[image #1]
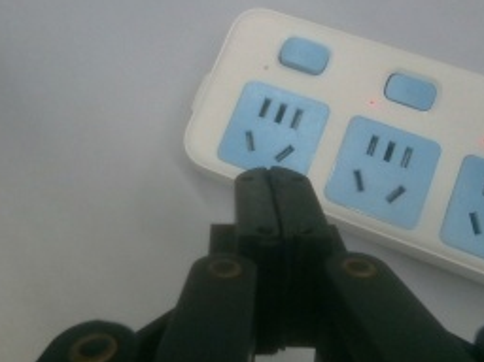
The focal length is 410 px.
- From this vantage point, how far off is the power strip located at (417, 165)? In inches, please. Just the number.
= 5.9
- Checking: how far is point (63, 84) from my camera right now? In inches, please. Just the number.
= 7.7
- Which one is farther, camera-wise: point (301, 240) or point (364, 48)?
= point (364, 48)
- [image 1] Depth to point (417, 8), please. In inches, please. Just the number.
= 7.5
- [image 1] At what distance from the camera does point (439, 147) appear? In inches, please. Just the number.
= 5.9
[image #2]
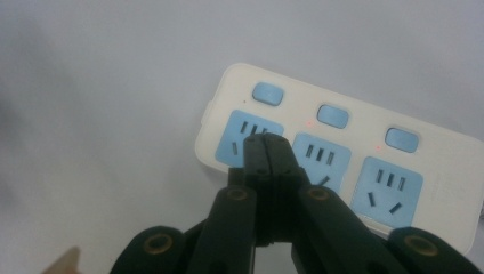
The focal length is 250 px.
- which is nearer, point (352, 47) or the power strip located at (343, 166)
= power strip located at (343, 166)
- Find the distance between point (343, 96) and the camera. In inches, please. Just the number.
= 6.0
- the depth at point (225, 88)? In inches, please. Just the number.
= 6.4
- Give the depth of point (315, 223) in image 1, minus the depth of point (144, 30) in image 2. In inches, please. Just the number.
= -4.6
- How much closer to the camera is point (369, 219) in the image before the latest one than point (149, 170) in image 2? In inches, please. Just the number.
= 1.5
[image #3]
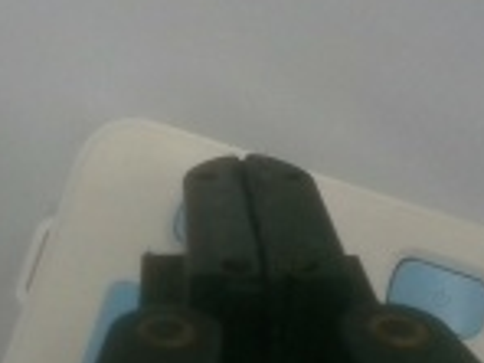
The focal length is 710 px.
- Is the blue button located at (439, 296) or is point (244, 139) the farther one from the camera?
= point (244, 139)
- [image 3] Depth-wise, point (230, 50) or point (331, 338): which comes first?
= point (331, 338)
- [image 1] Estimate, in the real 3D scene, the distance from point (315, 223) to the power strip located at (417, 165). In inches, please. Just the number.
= 3.2
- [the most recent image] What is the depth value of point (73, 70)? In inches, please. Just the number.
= 6.7
